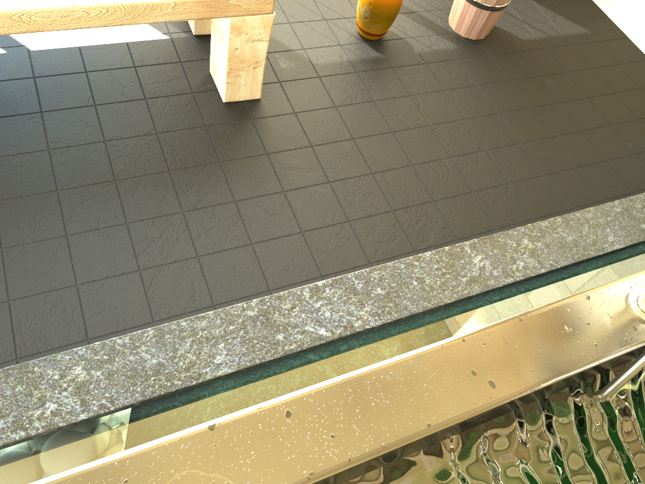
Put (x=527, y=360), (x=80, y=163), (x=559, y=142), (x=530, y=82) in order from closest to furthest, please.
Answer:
(x=527, y=360), (x=80, y=163), (x=559, y=142), (x=530, y=82)

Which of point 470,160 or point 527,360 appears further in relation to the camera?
point 470,160

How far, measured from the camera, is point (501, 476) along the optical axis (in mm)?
715

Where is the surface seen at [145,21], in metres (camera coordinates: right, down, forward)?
(-0.48, -0.57, 1.50)

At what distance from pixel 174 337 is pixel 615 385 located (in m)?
0.92

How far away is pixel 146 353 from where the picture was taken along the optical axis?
1271mm

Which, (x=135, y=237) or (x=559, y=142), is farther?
(x=559, y=142)

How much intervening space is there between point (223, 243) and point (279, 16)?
1.08 metres

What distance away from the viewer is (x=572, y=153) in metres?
2.08

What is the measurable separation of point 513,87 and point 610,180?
0.52 meters

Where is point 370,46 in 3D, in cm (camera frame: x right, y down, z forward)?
(19, -73, 219)

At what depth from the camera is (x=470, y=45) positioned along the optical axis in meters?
2.33

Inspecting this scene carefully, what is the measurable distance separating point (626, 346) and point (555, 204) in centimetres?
128

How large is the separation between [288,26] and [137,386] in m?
1.50

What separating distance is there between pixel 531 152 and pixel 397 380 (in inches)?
63.9

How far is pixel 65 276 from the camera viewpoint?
142cm

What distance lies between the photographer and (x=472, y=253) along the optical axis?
162 cm

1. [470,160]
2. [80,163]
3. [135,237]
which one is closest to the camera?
[135,237]

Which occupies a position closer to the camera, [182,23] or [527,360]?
[527,360]

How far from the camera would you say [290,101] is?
194cm

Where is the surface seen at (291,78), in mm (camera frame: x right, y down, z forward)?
(-110, -556, 2003)

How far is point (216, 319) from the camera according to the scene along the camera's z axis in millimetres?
1351

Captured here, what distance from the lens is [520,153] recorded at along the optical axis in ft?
6.63
